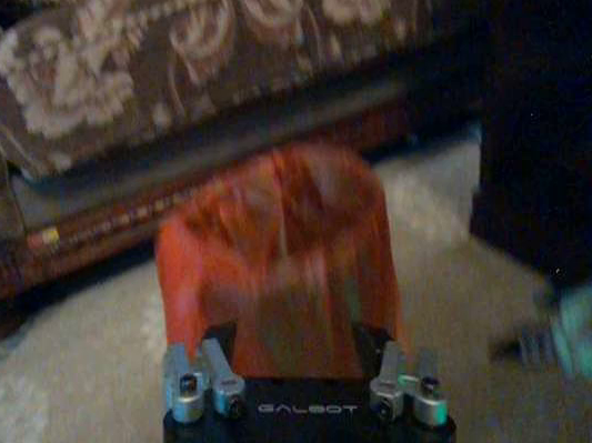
| measured distance pixel column 90, row 3 to pixel column 11, row 218 (inches) | 14 |
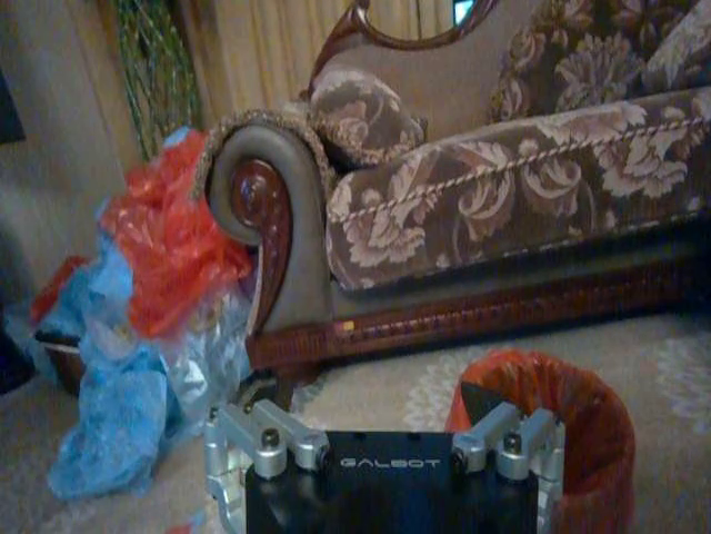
| measured distance the garbage bag @ column 578, row 423 to pixel column 12, row 66 (inches) | 94 |
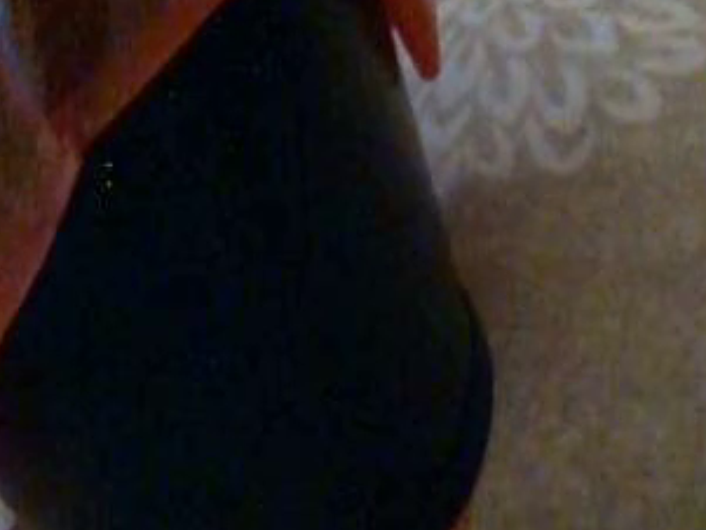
| measured distance pixel column 148, row 453 to pixel column 465, row 334 (inches) | 6 |
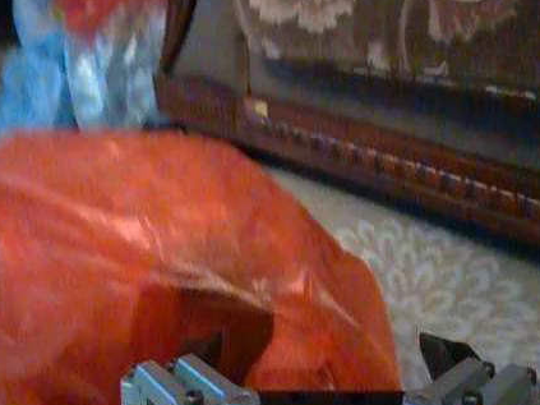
| measured distance pixel column 13, row 59 to pixel column 92, row 86 (inches) | 9 |
